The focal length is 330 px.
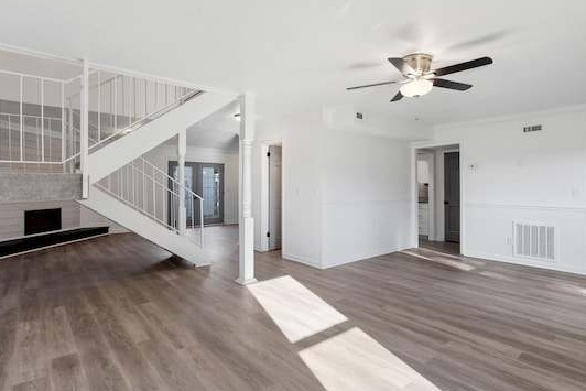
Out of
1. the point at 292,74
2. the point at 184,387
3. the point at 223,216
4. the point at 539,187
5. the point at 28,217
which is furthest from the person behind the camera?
the point at 223,216

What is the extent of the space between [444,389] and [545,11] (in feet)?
8.55

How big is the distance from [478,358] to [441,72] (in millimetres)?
2326

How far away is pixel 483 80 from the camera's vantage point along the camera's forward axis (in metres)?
3.57

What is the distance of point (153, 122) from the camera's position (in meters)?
4.40

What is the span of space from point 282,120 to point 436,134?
306 cm

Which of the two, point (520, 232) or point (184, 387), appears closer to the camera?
point (184, 387)

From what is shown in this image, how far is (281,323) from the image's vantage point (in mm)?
3137

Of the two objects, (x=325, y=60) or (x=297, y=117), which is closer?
(x=325, y=60)

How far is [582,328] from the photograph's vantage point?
288cm

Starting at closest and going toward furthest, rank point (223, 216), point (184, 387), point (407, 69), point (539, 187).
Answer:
point (184, 387) < point (407, 69) < point (539, 187) < point (223, 216)

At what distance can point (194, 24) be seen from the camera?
2.48m

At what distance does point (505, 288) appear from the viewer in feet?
13.3

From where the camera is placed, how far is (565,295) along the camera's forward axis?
147 inches

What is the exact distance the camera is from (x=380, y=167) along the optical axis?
6.09 m

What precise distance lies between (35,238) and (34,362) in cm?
542

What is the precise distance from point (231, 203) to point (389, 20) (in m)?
9.33

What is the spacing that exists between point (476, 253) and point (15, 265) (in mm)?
7703

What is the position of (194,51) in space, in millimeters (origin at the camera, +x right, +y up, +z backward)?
(-877, 1296, -2973)

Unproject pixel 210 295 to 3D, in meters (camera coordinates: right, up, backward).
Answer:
(-0.95, -1.17, -3.95)

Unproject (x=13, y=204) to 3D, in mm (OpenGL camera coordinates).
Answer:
(-5702, -172, -7058)

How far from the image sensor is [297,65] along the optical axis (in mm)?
3249

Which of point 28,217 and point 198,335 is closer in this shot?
point 198,335
